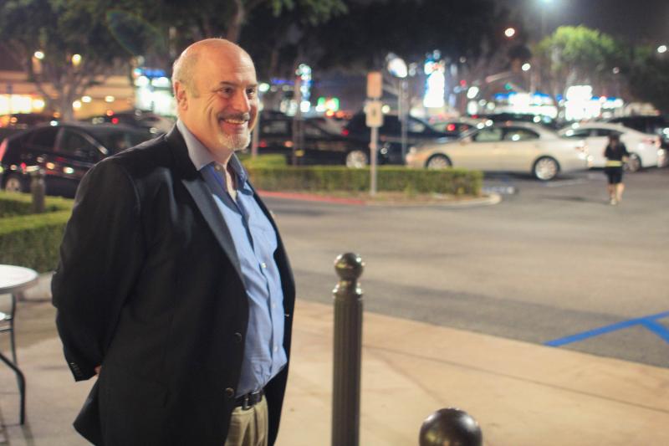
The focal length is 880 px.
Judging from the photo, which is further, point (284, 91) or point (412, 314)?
point (284, 91)

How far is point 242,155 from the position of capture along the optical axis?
25.2m

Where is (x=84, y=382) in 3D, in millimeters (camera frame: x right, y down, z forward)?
(-1587, 1016, 5574)

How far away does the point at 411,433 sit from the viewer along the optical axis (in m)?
4.90

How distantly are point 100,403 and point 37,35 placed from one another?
35.2 m

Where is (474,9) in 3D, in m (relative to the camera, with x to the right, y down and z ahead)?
(5.69, -8.66, 35.59)

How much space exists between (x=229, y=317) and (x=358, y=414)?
69.7 inches

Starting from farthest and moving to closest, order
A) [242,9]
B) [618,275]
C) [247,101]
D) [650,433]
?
1. [242,9]
2. [618,275]
3. [650,433]
4. [247,101]

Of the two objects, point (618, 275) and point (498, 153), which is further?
point (498, 153)

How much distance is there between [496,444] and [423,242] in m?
7.33

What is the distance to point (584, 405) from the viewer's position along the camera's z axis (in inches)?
214

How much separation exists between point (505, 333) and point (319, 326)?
152 centimetres

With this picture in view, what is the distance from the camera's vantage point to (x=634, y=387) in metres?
5.79

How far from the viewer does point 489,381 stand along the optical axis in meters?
5.82

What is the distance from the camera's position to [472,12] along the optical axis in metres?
35.8

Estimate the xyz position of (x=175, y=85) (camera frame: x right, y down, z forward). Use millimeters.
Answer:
(-498, -428, 2738)

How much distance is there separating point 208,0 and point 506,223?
955cm

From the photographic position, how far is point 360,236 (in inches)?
493

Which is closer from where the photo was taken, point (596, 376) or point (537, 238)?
point (596, 376)

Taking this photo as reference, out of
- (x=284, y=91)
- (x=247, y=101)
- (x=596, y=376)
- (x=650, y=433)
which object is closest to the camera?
(x=247, y=101)

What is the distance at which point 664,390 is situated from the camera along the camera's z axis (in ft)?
18.8

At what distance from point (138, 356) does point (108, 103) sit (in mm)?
58374

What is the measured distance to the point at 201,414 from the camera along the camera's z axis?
254 cm
